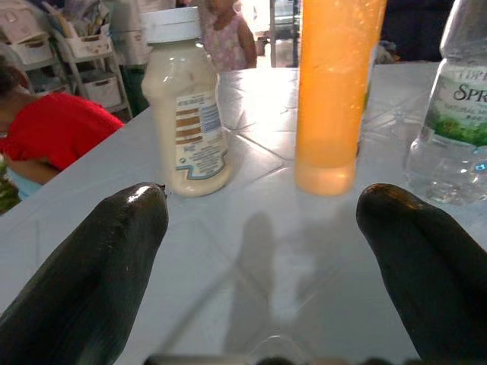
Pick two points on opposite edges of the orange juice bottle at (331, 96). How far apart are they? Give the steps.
Physical span ~ 4.6 cm
Edge pixels: (299, 95), (365, 98)
Apparent span = sqrt((365 - 299)**2 + (98 - 95)**2) = 66 px
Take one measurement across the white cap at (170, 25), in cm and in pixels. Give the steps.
Physical span ~ 3.9 cm
Edge pixels: (143, 29), (199, 21)
Apparent span = sqrt((199 - 143)**2 + (29 - 21)**2) = 57 px
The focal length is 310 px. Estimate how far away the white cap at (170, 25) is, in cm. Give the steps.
Depth = focal length * physical span / apparent span = 310 * 3.9 / 57 = 21.2 cm
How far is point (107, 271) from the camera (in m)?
0.062
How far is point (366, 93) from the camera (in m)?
0.214
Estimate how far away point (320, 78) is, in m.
0.210
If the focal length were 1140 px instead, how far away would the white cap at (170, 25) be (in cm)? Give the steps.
Depth = focal length * physical span / apparent span = 1140 * 3.9 / 57 = 78.0 cm
